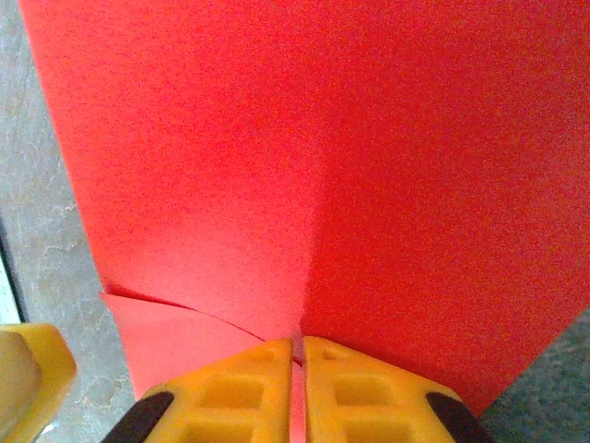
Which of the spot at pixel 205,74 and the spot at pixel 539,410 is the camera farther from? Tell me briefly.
The spot at pixel 205,74 sits farther back.
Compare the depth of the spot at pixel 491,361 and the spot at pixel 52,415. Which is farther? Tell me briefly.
The spot at pixel 52,415 is farther.
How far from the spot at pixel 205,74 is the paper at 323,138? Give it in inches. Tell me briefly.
Looks like 1.5 inches.
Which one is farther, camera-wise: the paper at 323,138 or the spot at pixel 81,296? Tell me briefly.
I'd go with the spot at pixel 81,296.
